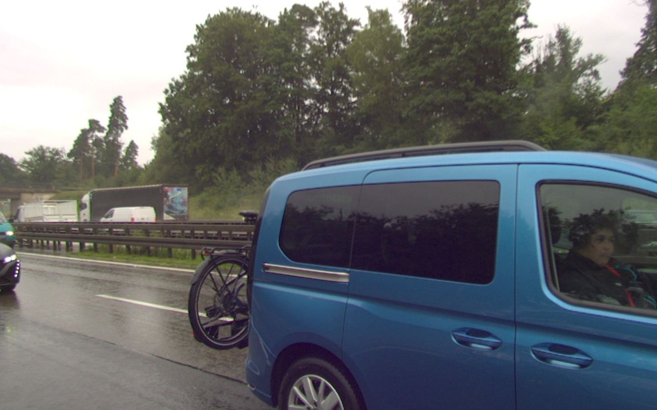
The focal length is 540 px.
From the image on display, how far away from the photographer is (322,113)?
220 ft

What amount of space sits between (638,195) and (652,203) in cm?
6

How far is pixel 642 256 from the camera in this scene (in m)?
2.18

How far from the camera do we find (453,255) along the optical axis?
256 cm

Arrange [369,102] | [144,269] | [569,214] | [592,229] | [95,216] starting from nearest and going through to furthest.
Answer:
[592,229] → [569,214] → [144,269] → [95,216] → [369,102]

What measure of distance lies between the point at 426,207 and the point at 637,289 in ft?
4.93

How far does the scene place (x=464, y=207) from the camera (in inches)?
102

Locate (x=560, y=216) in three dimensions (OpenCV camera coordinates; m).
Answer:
(1.00, 0.05, 2.36)

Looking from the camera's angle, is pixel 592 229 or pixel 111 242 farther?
pixel 111 242

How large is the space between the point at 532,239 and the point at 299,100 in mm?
61998

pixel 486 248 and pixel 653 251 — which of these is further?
pixel 486 248

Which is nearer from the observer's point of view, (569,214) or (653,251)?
(653,251)

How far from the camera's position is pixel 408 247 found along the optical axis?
2801 mm

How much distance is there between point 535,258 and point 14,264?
33.8 feet

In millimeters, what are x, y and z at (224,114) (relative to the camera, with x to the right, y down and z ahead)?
(-13135, -11097, 67411)

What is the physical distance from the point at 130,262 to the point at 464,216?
16804 mm

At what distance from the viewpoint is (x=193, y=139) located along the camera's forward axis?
69899 mm

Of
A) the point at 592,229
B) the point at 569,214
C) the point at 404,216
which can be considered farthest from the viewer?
the point at 404,216

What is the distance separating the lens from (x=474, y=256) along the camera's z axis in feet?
8.23

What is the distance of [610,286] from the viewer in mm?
3300

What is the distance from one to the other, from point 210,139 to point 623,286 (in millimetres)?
67979

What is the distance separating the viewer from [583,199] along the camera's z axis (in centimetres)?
228

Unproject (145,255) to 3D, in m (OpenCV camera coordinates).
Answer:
(-6.33, 1.70, 18.42)
